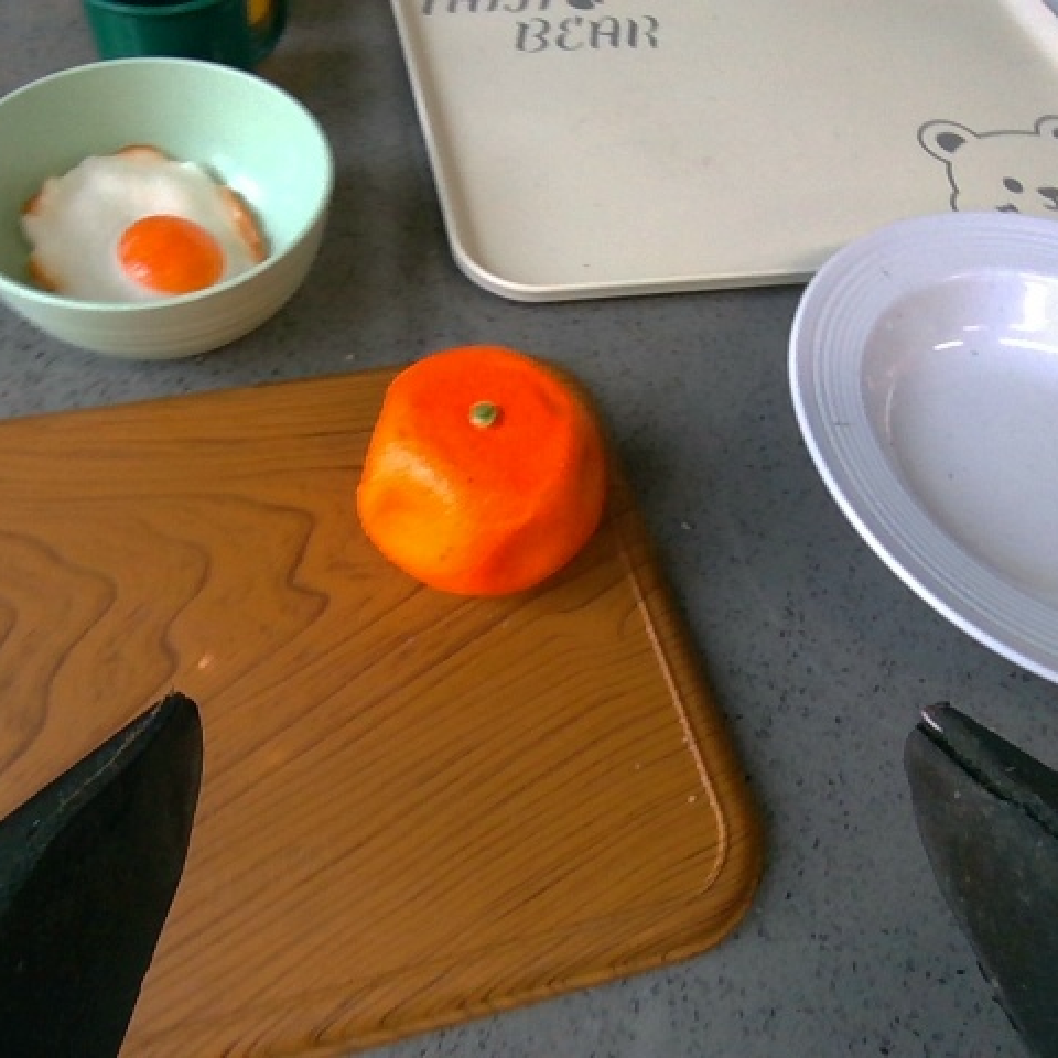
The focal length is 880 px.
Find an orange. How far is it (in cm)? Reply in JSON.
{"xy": [486, 472], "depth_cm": 23.2}
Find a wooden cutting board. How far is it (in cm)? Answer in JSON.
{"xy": [98, 706], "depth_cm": 24.7}
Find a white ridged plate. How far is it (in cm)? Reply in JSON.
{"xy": [1021, 441], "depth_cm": 32.9}
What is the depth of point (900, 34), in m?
0.475
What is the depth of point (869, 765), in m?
0.265
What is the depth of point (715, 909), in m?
0.235
